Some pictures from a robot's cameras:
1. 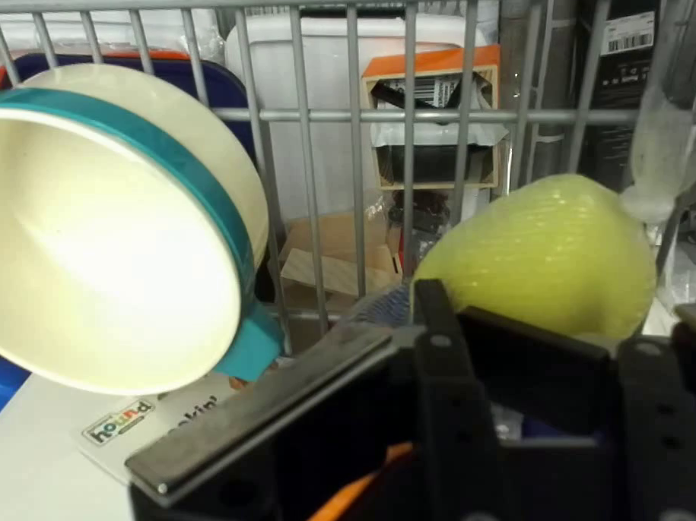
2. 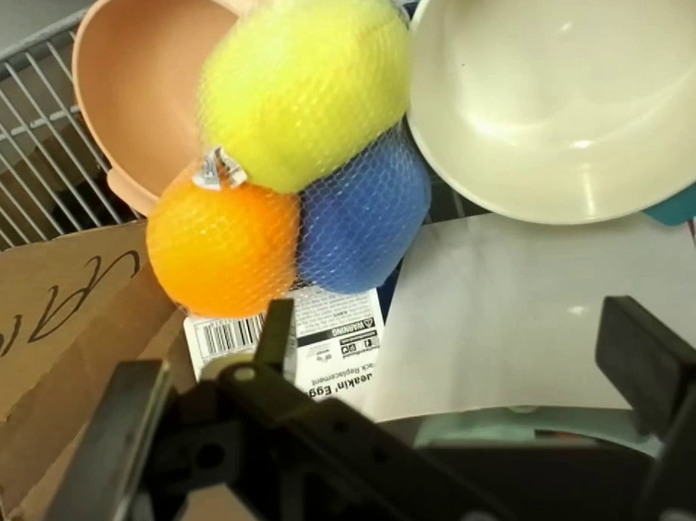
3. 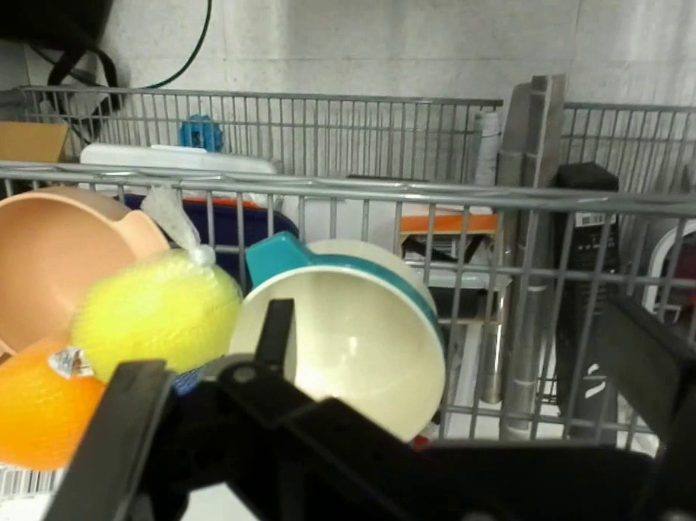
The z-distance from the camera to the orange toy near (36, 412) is 276 millimeters.
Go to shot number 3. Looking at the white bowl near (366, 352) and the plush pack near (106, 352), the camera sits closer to the plush pack.
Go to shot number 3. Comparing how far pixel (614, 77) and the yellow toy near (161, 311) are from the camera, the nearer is the yellow toy near (161, 311).
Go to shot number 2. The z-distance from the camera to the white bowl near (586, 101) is 237 millimeters.
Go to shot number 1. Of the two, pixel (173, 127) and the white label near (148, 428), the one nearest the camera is pixel (173, 127).
